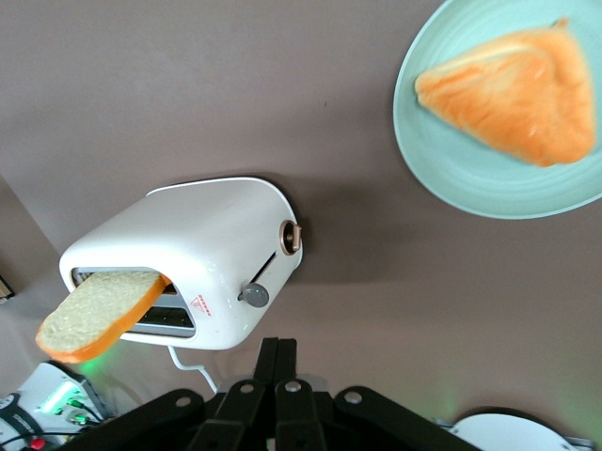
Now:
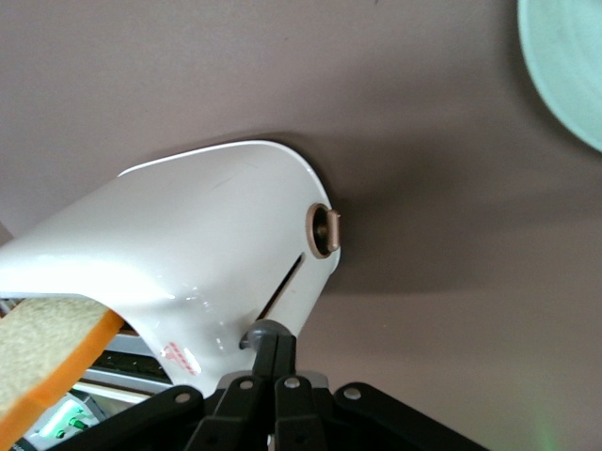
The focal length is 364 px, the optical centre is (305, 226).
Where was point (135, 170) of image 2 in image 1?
[162, 191]
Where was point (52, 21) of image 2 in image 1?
[113, 88]
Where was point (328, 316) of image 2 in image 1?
[294, 300]
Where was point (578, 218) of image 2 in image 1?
[443, 236]
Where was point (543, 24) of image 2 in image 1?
[408, 131]
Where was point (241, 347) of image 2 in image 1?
[238, 299]
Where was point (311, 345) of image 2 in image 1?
[282, 323]
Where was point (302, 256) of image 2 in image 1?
[276, 252]
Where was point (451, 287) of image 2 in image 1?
[375, 279]
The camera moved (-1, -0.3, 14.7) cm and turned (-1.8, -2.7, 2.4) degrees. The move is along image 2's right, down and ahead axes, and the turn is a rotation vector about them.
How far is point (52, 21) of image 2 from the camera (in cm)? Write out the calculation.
Match in image 1: (113, 88)
Lens distortion: small
Without the rotation = (113, 88) rotated by (1.8, 2.7, -2.4) degrees = (127, 86)
Shift in x = 127 - 52 = 75 px
Pixels from centre = 127 - 305 = -178 px
Depth = (focal length × move right - pixels from centre × move ahead) / shift = (364 × (-1) - (-178) × 14.7) / 75 = (-364 - (-2616.6)) / 75 = 2252.6 / 75 = 30.0 cm
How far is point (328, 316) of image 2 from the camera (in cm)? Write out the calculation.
Match in image 1: (294, 300)
Lens distortion: small
Without the rotation = (294, 300) rotated by (1.8, 2.7, -2.4) degrees = (314, 288)
Shift in y = 288 - 316 = -28 px
Pixels from centre = 288 - 226 = 62 px
Depth = (focal length × move down - pixels from centre × move ahead) / shift = (364 × (-0.3) - 62 × 14.7) / (-28) = (-109.2 - 911.4) / (-28) = -1020.6 / (-28) = 36.5 cm
